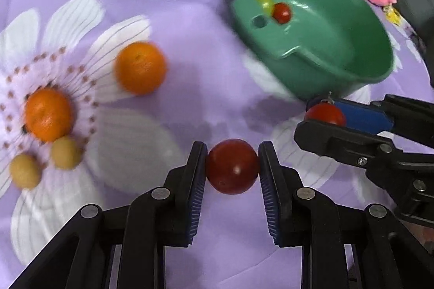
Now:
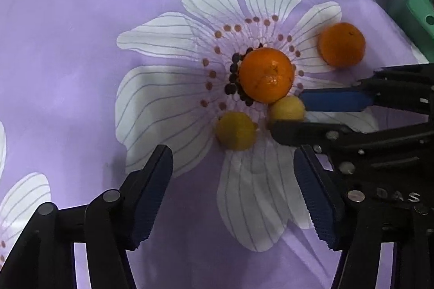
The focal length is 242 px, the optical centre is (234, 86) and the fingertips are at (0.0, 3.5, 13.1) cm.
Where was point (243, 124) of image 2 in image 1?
[22, 166]
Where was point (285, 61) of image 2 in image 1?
[56, 101]
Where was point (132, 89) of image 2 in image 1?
out of view
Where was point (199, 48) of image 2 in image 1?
out of view
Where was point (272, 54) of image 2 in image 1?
[42, 96]
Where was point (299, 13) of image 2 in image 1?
[92, 38]
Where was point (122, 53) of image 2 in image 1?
out of view
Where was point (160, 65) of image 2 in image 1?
out of view
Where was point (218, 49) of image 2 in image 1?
[11, 93]
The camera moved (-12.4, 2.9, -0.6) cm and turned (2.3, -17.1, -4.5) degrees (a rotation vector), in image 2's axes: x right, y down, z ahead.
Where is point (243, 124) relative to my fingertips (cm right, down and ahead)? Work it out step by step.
Same point in image 1: (22, 166)
Lens distortion: too large to triangulate
Depth by eye: about 16.3 cm
Right of the camera = (x - centre x) * depth / focal length = (243 - 234) * 16.3 / 242 = 0.6 cm
Down from the camera = (y - centre y) * depth / focal length = (124 - 86) * 16.3 / 242 = 2.6 cm
From the fingertips = (right, down, depth) - fingertips = (0.6, 2.6, 16.3) - (0.0, 3.5, 13.1) = (0.6, -0.9, 3.2) cm
Is that point where the fingertips would close? no
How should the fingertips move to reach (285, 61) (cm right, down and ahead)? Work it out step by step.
Same point in image 1: (56, 101)
Lens distortion: too large to triangulate
Depth by eye: about 17.9 cm
Right of the camera = (x - centre x) * depth / focal length = (285 - 234) * 17.9 / 242 = 3.8 cm
Down from the camera = (y - centre y) * depth / focal length = (61 - 86) * 17.9 / 242 = -1.8 cm
From the fingertips = (right, down, depth) - fingertips = (3.8, -1.8, 17.9) - (0.0, 3.5, 13.1) = (3.8, -5.3, 4.8) cm
Is that point where the fingertips would close? no
